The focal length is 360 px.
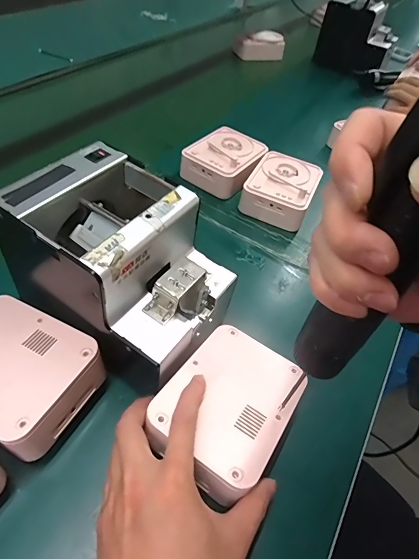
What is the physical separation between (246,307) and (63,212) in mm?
249

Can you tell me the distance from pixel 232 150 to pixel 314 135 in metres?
0.550

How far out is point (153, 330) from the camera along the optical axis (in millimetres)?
306

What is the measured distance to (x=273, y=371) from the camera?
0.329 meters

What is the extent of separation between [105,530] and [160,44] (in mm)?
1169

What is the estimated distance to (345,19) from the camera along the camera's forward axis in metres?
0.898

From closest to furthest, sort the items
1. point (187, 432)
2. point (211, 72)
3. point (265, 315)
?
point (187, 432)
point (265, 315)
point (211, 72)

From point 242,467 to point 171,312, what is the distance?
13.2 cm

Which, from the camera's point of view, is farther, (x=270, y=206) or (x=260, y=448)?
(x=270, y=206)

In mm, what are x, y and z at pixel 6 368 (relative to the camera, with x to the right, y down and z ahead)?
(-163, 71, 293)

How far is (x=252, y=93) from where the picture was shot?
1.034m

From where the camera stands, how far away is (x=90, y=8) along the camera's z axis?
1.175 meters

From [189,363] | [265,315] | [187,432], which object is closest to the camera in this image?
[187,432]

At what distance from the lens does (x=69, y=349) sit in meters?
0.308

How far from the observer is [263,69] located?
1.014 m

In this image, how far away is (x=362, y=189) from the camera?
0.146m

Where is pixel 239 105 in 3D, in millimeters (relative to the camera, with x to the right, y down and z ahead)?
(86, -498, 1044)

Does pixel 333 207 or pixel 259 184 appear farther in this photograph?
pixel 259 184

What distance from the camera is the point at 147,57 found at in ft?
3.383

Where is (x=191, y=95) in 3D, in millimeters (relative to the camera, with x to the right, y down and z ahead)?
(-50, -507, 1005)

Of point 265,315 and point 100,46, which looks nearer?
point 265,315

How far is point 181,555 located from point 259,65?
1.110m
